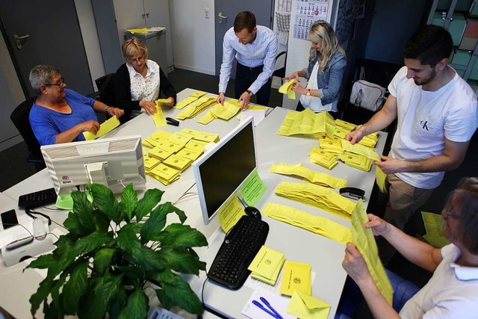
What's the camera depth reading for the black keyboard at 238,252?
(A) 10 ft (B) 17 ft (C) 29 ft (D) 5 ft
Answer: (D) 5 ft
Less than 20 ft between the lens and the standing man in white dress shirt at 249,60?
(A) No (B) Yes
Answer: (B) Yes
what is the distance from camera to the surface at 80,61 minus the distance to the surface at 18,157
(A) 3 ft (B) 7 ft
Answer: (A) 3 ft
